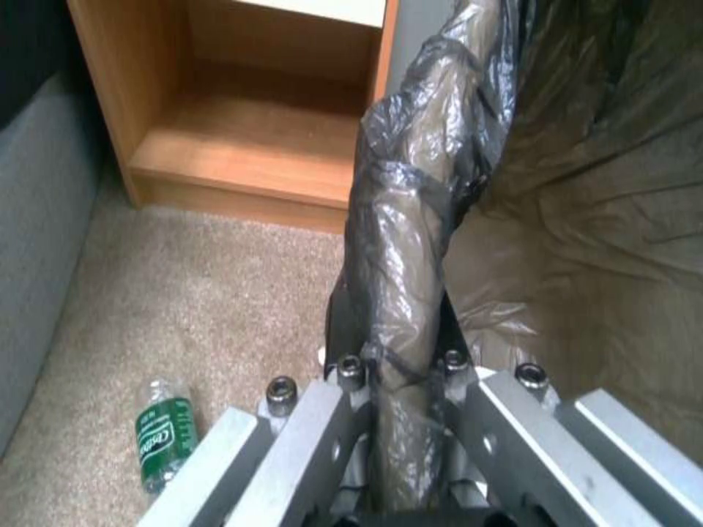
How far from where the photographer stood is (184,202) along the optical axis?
640 millimetres

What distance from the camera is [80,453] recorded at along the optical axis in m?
0.436

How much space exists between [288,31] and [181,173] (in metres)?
0.334

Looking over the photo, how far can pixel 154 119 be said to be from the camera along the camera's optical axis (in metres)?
0.652

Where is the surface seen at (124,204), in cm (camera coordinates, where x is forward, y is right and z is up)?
(63.5, -39.7, 8.2)

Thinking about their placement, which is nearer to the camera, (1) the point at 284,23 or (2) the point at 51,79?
(2) the point at 51,79

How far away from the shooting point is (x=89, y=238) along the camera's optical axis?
591mm

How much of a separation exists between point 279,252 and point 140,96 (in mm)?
305

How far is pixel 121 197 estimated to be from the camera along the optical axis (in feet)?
2.106

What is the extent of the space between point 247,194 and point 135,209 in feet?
0.652

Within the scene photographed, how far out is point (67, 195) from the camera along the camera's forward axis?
0.538 m

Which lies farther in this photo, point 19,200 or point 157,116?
point 157,116

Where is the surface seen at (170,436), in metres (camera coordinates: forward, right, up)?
(0.401, -0.199, -0.143)

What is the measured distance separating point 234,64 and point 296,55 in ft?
0.452

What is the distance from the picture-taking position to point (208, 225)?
638 mm

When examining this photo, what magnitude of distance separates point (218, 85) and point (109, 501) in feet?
1.907

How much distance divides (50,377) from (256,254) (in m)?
0.306

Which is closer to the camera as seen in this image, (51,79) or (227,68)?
(51,79)

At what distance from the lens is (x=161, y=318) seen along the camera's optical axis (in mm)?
539

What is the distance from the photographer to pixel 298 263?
0.624 metres

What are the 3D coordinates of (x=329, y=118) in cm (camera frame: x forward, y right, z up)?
(73.1, -3.8, 22.5)
